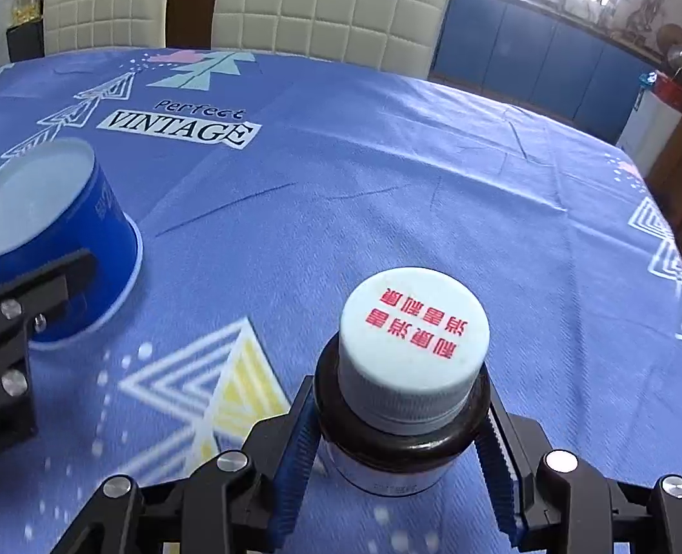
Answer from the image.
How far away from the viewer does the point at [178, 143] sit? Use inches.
11.3 in

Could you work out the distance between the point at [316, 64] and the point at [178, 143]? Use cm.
22.2 cm

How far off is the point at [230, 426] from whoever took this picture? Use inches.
5.9 in

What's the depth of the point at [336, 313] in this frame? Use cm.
19.1 cm

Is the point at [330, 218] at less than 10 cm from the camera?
no

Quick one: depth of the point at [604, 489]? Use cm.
5.5 cm

